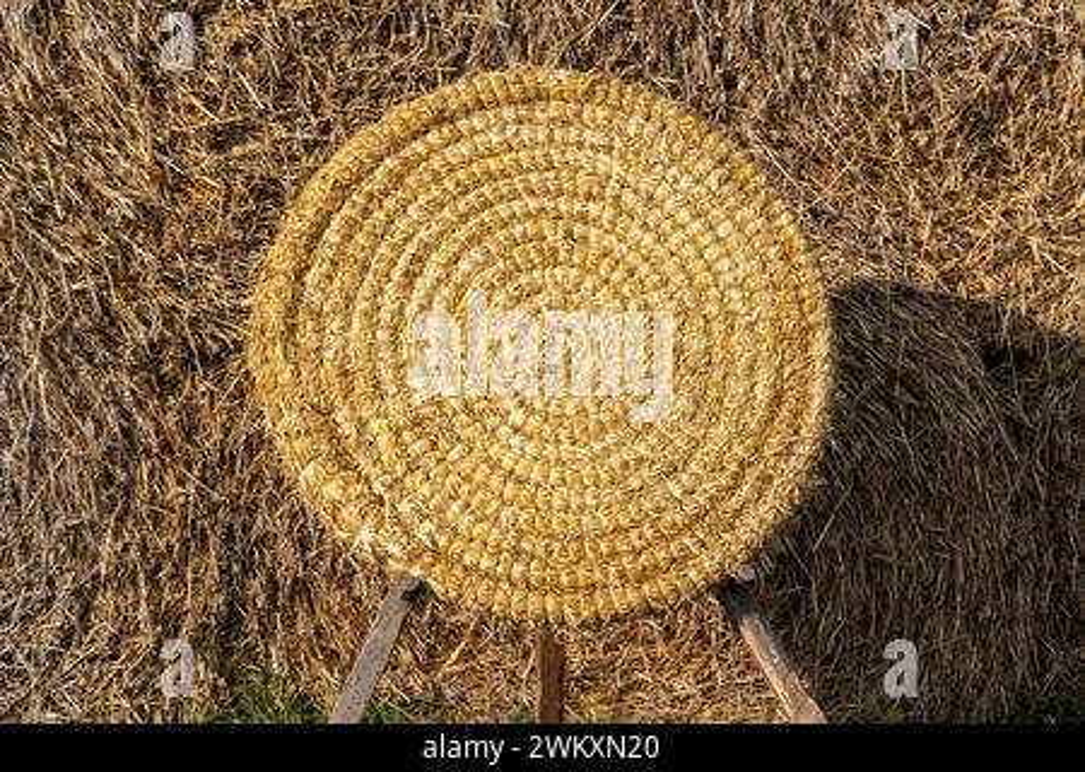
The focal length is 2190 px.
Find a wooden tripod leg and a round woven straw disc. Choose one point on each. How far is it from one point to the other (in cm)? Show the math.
Wooden tripod leg: pixel (374, 652), depth ~ 370.5 cm
Round woven straw disc: pixel (546, 259), depth ~ 372.8 cm
Offset in the image plane ~ 72.6 cm
Depth offset = 372.8 - 370.5 = 2.3 cm
Total distance = sqrt(offset in the image plane**2 + depth offset**2) = sqrt(72.6**2 + 2.3**2) = 72.6 cm
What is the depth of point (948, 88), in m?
4.60
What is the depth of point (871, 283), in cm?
466.2
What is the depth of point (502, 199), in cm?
373.4
